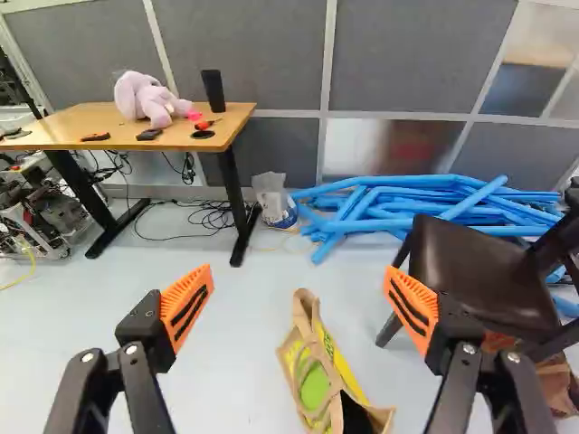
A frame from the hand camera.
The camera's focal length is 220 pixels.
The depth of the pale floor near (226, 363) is 0.87 m.
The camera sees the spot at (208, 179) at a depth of 1.54 m.
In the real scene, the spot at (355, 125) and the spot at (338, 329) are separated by 1.09 m, point to point.
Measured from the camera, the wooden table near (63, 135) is 0.78 m away.
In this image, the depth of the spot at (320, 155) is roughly 1.36 m.
